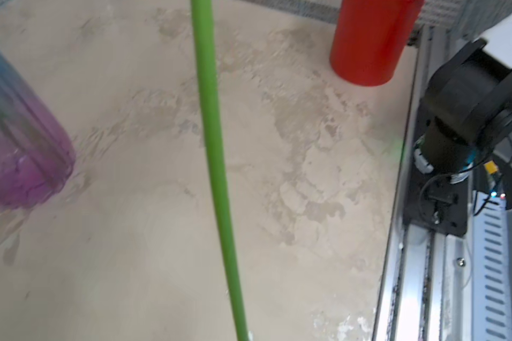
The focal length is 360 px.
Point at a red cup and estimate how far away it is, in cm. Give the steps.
Location: (382, 4)
Endpoints: (340, 9), (409, 37)
Span in the image = √((409 - 340)² + (37 - 9)²) = 74 px
True span ≈ 10.3 cm
Depth = focal length · true span / span in the image = 360 · 10.3 / 74 = 50.1 cm
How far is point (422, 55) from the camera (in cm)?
60.9
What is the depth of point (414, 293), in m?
0.38
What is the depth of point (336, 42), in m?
0.56
